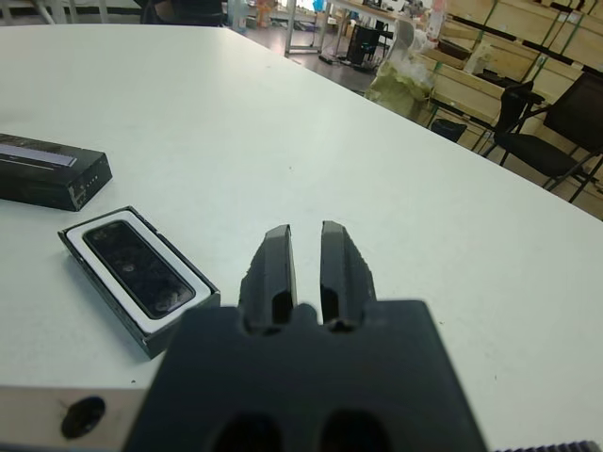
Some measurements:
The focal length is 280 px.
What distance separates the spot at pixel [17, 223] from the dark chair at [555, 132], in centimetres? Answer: 263.4 centimetres
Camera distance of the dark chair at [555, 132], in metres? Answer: 1.881 metres
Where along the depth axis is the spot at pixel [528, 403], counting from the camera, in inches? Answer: 7.6 inches
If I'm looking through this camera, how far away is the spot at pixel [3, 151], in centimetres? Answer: 21.9 centimetres
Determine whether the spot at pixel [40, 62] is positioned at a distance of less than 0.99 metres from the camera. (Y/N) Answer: Y
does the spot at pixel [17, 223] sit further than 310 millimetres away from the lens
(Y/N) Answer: N
